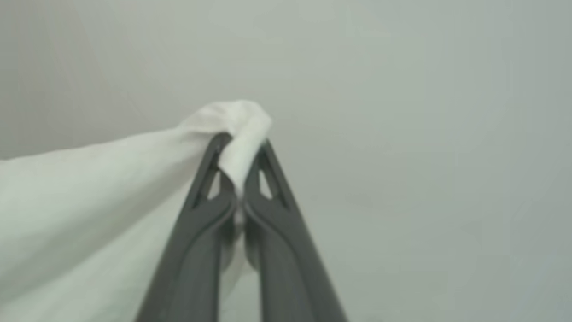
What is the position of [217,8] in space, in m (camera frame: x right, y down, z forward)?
(-0.065, -0.146, 0.381)

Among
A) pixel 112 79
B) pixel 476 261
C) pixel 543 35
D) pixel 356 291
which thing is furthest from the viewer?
pixel 356 291

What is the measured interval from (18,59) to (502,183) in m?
0.525

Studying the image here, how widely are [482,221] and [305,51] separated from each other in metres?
0.251

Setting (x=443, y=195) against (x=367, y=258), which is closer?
(x=443, y=195)

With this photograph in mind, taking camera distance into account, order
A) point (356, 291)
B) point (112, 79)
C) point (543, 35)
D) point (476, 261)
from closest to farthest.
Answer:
point (543, 35), point (112, 79), point (476, 261), point (356, 291)

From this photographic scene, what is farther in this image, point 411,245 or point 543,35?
point 411,245

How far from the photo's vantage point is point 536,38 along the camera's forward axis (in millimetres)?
370

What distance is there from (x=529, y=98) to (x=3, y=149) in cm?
58.2

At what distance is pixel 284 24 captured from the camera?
38.6 cm

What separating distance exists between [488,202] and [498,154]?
5.2 centimetres

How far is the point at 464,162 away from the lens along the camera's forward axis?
43.0 cm

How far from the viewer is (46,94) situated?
441mm

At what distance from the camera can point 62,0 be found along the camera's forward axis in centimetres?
38.4

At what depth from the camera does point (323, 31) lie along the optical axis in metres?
0.387

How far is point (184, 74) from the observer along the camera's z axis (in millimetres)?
419

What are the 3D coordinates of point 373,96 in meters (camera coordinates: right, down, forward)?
(0.084, -0.064, 0.414)

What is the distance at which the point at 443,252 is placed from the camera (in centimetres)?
47.8

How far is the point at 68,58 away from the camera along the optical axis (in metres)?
0.417

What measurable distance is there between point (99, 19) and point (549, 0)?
0.410 m

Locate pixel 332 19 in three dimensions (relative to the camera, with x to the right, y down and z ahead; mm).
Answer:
(43, -131, 381)

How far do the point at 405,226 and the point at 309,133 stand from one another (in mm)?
146

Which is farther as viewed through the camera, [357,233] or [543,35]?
[357,233]
